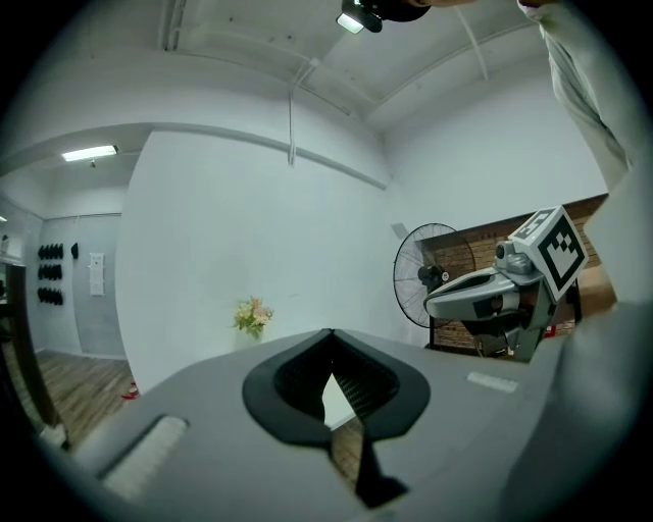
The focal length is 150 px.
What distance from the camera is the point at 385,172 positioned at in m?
1.784

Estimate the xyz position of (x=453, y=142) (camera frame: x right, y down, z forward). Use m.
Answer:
(1.425, -1.335, 1.210)

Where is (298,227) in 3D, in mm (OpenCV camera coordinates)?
(-199, -206, 999)

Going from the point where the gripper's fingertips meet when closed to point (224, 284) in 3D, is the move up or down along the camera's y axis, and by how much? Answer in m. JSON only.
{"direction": "down", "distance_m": 0.080}

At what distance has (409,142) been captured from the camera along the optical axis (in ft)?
5.339

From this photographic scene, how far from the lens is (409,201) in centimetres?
167.6

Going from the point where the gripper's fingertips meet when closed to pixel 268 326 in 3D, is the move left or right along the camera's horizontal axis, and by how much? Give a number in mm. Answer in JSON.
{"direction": "left", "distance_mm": 340}

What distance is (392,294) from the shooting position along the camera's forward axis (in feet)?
4.998

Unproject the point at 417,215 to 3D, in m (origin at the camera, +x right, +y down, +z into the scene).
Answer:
(1.029, -0.500, 1.600)

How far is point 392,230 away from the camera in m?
1.727

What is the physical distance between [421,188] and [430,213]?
13.19 inches

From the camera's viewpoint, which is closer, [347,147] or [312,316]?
[312,316]

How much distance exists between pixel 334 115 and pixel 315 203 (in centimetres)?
126.3

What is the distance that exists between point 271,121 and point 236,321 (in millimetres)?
1374

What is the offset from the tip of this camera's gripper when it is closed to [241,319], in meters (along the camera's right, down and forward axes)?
(-0.351, 0.187, 0.427)

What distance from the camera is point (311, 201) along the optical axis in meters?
1.096

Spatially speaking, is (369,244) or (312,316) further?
(369,244)

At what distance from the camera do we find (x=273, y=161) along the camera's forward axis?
3.128ft

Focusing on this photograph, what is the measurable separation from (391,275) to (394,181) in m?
1.241

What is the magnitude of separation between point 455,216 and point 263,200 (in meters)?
1.749

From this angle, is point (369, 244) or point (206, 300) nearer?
point (206, 300)

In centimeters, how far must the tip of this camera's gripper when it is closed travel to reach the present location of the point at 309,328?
91.7

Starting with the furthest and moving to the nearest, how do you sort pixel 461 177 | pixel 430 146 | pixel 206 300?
pixel 430 146, pixel 461 177, pixel 206 300

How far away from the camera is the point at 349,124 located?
1530 mm

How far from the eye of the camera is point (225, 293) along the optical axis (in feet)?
2.257

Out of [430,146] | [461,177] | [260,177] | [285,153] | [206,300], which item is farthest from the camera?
[430,146]

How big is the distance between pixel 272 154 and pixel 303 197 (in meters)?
0.398
